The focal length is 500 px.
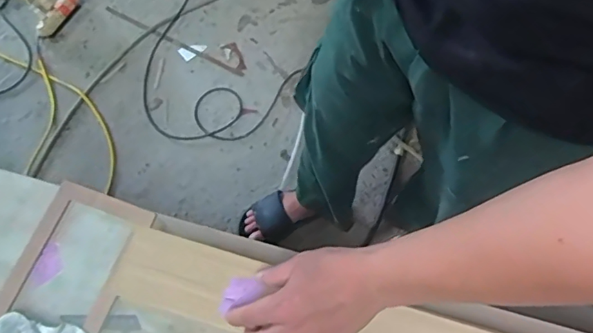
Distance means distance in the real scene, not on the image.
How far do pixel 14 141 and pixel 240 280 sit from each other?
1.099 meters

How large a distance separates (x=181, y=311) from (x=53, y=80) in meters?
1.113

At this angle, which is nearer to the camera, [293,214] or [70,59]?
[293,214]

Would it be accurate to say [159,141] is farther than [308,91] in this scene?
Yes

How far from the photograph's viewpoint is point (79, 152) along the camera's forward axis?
4.472 ft

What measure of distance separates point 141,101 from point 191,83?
14.9cm

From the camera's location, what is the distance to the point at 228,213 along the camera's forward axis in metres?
1.307

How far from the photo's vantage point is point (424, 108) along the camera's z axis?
1.801 feet

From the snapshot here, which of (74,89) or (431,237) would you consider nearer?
(431,237)

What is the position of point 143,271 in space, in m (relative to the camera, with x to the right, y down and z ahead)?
(-0.174, 0.119, 0.570)

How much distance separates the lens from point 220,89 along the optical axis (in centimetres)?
142.8

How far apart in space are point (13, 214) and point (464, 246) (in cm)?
59.9

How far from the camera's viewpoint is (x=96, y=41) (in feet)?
4.839

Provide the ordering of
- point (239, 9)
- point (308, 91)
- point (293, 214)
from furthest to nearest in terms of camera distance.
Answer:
point (239, 9), point (293, 214), point (308, 91)

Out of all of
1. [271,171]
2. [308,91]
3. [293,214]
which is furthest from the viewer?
[271,171]

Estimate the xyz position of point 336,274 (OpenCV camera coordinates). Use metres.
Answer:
(0.037, 0.099, 0.458)

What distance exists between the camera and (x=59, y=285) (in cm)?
65.9

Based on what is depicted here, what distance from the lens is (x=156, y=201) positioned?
1.308 metres

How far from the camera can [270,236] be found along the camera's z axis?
4.052ft

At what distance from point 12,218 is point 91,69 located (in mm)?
864

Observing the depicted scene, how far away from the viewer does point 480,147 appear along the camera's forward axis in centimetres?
50.9

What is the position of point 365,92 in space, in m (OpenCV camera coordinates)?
(0.094, -0.102, 0.684)

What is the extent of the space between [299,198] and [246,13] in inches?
25.13
